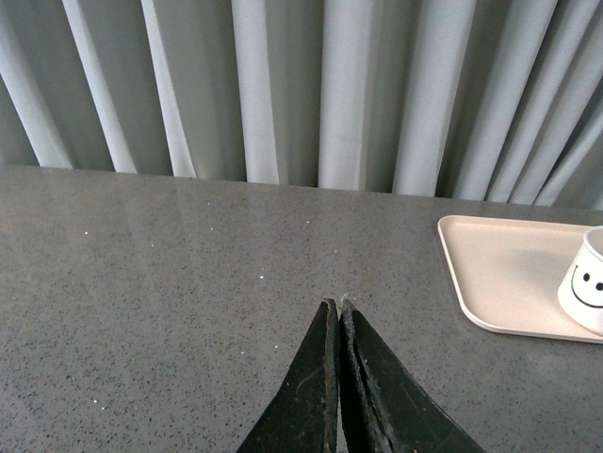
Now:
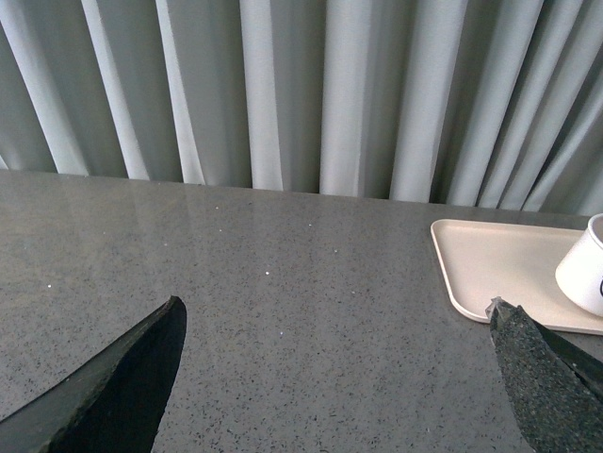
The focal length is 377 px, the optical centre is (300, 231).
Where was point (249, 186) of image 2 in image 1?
[243, 179]
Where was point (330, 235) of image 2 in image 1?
[329, 234]
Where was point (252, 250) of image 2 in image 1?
[246, 251]
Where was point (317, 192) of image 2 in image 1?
[315, 184]
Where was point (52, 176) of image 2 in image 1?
[33, 170]
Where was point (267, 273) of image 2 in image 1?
[261, 277]
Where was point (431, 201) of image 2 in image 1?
[438, 195]
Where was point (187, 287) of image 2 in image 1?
[173, 294]
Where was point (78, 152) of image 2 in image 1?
[60, 144]
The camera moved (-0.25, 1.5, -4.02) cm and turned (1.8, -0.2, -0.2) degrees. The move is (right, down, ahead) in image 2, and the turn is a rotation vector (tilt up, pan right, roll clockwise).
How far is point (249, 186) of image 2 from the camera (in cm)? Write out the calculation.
Same point in image 1: (243, 179)
Lens distortion: small
Corrected for the turn = (243, 179) rotated by (-1.8, 0.2, 0.2) degrees = (245, 191)
Shift in y = 191 - 186 = 5 px, too small to triangulate
Depth by eye ≈ 74.9 cm
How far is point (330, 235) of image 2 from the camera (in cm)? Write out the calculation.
Same point in image 1: (329, 234)
Lens distortion: small
Corrected for the turn = (329, 234) rotated by (-1.8, 0.2, 0.2) degrees = (330, 246)
Shift in y = 246 - 235 = 11 px
Pixels from centre = 246 - 231 = 15 px
Depth = (focal length * move down - pixels from centre * move ahead) / shift = (377 * 1.5 - 15 * (-4.02)) / 11 = (565.5 - (-60.3)) / 11 = 625.8 / 11 = 56.9 cm
